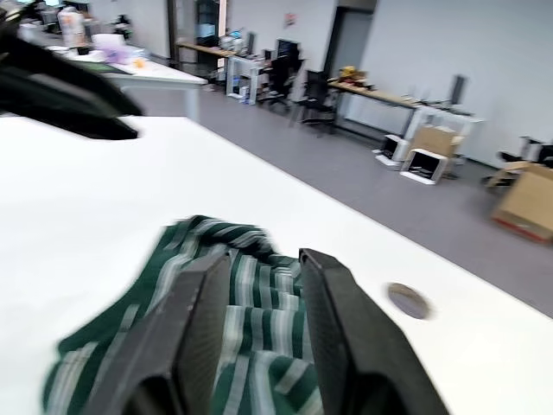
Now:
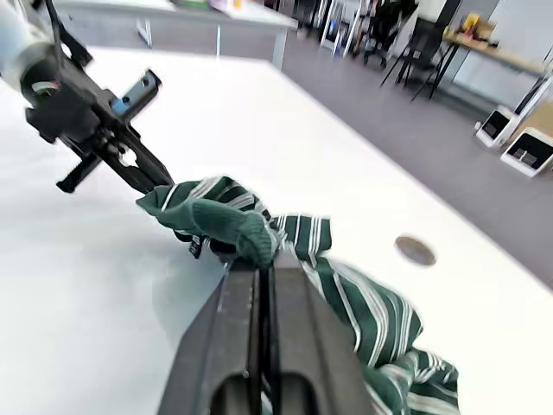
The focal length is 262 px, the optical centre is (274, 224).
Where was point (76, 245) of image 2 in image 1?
out of view
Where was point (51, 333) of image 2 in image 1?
out of view
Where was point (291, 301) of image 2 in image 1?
on the gripper
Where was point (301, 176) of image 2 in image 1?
hidden
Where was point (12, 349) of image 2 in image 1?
out of view
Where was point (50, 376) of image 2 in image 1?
out of view
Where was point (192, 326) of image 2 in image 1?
on the gripper
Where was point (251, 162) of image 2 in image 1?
hidden
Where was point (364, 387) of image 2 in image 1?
on the gripper
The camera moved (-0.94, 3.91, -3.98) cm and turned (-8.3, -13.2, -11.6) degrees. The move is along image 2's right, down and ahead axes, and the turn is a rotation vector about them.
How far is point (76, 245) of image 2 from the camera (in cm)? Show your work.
Same point in image 1: out of view, so can't triangulate
Depth ~ 24.8 cm
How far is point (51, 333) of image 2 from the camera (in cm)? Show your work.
Same point in image 1: out of view, so can't triangulate
Depth ~ 19.6 cm
